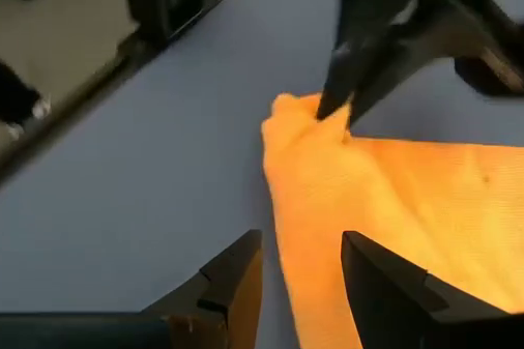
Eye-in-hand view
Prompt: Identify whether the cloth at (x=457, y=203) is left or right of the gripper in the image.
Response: To bring the tool in line with the cloth at (x=457, y=203), nudge it right.

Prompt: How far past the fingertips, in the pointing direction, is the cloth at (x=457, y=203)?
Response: The gripper's remaining advance to be level with the cloth at (x=457, y=203) is 85 mm.

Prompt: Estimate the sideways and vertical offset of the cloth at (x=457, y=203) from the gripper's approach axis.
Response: The sideways and vertical offset from the gripper's axis to the cloth at (x=457, y=203) is 98 mm right and 22 mm down.

